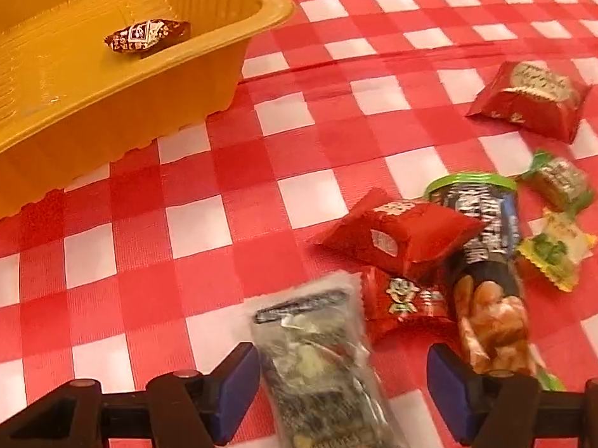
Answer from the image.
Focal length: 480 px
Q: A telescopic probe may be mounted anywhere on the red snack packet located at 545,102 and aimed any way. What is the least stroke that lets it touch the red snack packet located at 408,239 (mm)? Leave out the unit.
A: 76
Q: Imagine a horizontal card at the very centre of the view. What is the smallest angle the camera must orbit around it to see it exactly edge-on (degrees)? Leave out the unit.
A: 58
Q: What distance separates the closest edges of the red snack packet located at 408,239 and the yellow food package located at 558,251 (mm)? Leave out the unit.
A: 28
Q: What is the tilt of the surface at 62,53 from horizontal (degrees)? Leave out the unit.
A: 1
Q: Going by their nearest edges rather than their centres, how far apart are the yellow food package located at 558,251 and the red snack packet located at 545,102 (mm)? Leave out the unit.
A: 42
